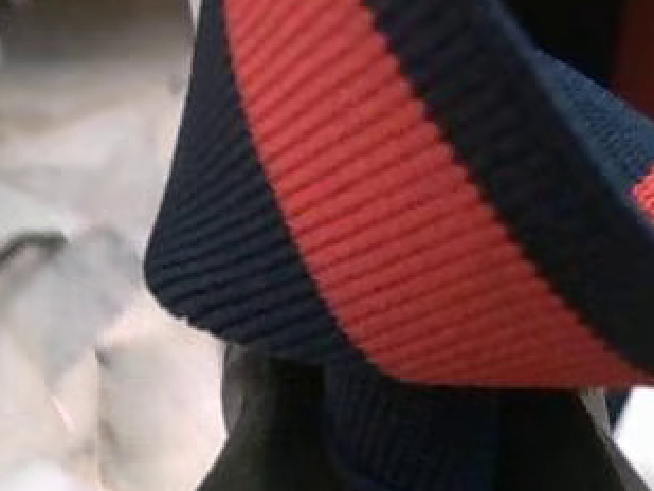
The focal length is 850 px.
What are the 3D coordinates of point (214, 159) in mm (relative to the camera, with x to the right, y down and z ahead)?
(-8, -6, 62)

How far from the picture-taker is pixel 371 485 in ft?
0.192

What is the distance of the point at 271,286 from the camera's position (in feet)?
0.197

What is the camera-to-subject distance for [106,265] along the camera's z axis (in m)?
1.108

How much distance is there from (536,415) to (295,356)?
2.0cm

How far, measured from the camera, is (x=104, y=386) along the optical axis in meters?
0.966

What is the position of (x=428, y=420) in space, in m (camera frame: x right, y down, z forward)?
(0.007, 0.012, 0.058)

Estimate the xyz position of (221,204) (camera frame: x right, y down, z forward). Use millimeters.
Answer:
(-8, -3, 62)

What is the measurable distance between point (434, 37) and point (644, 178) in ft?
0.061

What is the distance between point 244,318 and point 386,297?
0.012 m

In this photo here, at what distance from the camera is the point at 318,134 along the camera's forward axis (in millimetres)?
59

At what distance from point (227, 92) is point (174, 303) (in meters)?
0.018

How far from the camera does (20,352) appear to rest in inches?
39.50

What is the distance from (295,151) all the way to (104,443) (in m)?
0.910

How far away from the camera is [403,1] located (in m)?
0.059

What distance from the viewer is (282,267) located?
0.059 m

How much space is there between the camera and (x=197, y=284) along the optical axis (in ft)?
0.217
